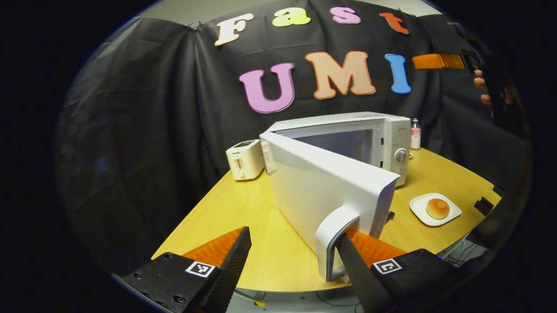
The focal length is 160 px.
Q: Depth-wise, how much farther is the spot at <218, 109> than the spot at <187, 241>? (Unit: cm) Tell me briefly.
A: 54.6cm, approximately.
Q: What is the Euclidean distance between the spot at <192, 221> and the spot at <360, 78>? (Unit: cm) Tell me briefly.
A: Straight line: 101.8cm.
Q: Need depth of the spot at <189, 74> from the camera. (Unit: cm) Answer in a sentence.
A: That's 73.8cm.
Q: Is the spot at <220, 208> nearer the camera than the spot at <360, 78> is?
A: Yes.
